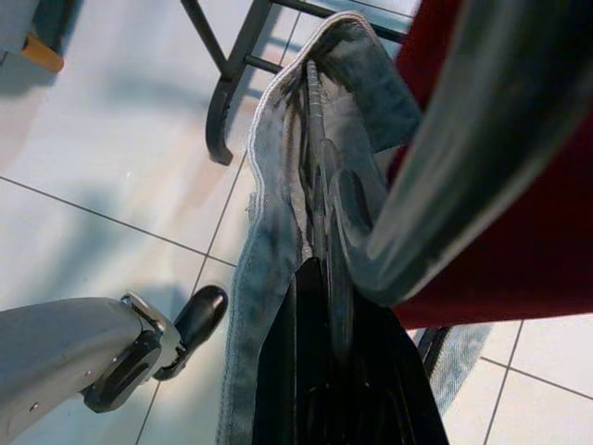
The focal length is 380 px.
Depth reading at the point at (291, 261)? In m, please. 0.12
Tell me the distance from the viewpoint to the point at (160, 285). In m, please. 0.67
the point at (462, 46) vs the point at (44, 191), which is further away point at (44, 191)
